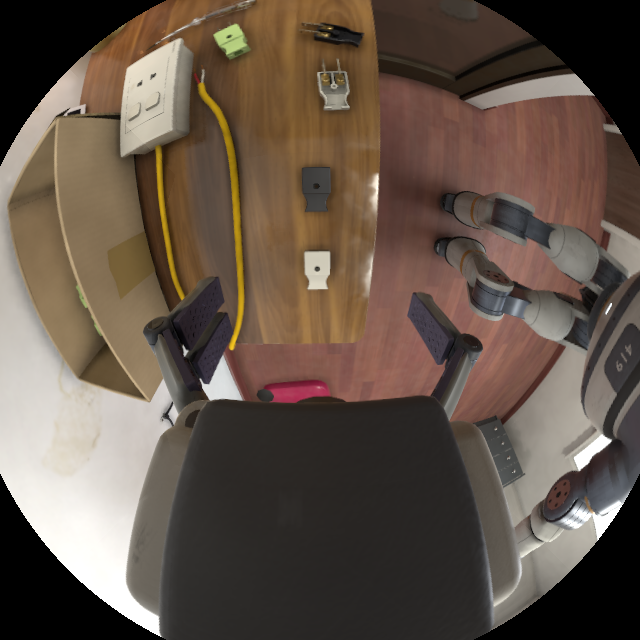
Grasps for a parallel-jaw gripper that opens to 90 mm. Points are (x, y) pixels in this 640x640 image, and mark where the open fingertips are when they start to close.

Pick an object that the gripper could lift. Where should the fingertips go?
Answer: [[322, 49], [337, 22]]

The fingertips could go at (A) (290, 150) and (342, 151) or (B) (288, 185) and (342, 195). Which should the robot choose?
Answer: B

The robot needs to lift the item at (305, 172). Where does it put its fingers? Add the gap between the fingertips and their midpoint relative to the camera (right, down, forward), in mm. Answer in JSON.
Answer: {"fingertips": [[291, 190], [342, 190]], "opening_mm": 46, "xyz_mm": [-3, -116, 166]}

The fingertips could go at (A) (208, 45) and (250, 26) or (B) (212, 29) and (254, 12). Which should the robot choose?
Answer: A

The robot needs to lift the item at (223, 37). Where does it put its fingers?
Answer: [[212, 55], [257, 34]]

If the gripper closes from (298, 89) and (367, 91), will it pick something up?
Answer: Yes

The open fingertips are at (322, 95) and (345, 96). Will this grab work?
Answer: No

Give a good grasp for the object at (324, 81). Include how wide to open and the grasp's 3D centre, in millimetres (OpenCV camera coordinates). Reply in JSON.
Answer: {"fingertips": [[305, 90], [360, 89]], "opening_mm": 48, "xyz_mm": [12, -200, 107]}

